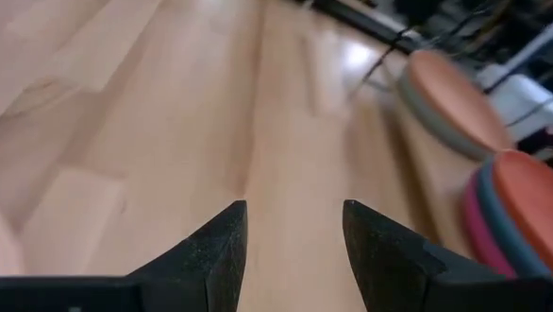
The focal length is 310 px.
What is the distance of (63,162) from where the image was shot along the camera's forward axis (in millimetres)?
212

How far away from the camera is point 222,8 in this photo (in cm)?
44.4

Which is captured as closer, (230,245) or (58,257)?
(230,245)

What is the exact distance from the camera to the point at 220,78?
0.35m

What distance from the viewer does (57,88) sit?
24.5cm

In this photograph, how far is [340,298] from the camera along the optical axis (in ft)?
0.81

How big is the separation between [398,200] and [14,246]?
34.5cm

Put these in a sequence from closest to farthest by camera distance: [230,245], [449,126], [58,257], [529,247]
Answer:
[230,245], [58,257], [529,247], [449,126]

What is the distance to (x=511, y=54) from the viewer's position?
3.86 m

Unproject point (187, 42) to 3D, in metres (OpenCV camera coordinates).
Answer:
(-0.106, -0.135, 0.361)

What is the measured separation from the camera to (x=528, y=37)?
12.166 ft

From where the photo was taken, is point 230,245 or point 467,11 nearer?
point 230,245

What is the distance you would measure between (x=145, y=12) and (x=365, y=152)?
31.5 centimetres

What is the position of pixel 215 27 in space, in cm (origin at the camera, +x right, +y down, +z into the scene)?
(-8.1, -17.0, 40.7)

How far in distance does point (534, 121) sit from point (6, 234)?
9.878 feet

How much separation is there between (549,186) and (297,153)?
0.898 ft

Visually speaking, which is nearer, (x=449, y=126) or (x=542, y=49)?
(x=449, y=126)

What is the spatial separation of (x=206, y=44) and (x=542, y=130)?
295.8cm

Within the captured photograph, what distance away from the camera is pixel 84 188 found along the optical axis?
0.682 feet

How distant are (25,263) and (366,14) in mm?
722

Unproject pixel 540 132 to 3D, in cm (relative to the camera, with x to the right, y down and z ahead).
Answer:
(208.9, -18.3, 243.8)

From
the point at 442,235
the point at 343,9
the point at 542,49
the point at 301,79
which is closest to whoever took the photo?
the point at 442,235

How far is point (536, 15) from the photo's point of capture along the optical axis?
11.646ft
